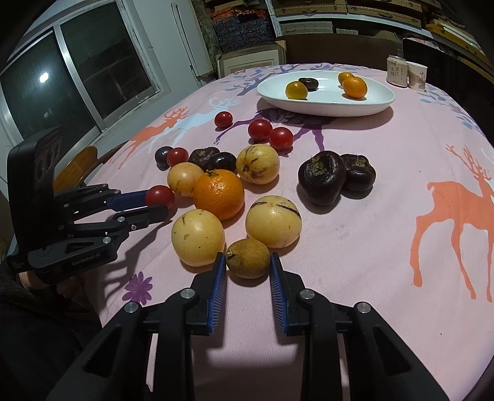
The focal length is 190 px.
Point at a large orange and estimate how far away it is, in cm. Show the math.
Position in the image: (218, 190)
Opposite edges: (196, 180), (243, 204)
Apparent size = √((243 - 196)² + (204 - 180)²) = 53 px
Real size ≈ 4.4 cm
Distance = focal length × real size / apparent size = 190 × 4.4 / 53 = 15.8 cm
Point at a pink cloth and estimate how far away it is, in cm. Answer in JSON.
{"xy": [355, 252], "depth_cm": 11.7}
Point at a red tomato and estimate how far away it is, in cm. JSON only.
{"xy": [280, 137], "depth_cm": 20.0}
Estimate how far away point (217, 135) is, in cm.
28.2
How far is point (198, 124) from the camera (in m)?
0.333
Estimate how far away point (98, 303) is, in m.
0.130
